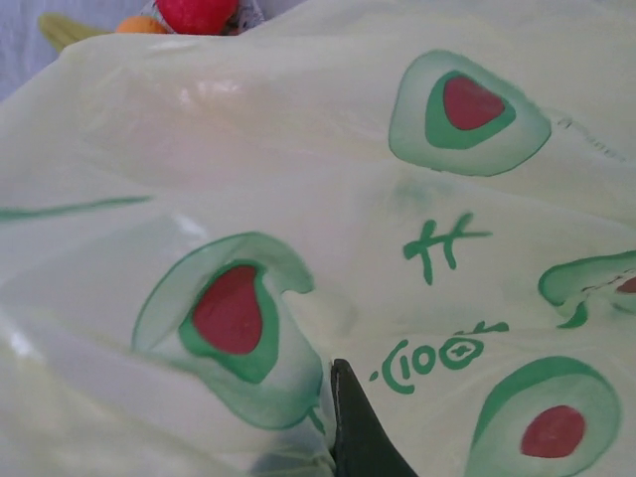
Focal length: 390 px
Question: what depth is pixel (23,54) at
Answer: ~57.0 centimetres

Question: Pixel (86,20) and pixel (66,34): which is further from the camera?
Answer: Pixel (86,20)

Question: what is distance between pixel (86,20) and pixel (23,54)
Answer: ~16.1 centimetres

Question: distance camera pixel (138,29)
Answer: ~31.9 centimetres

Question: Tell me the distance between pixel (138,29) and pixel (66,34).
Answer: ~8.3 centimetres

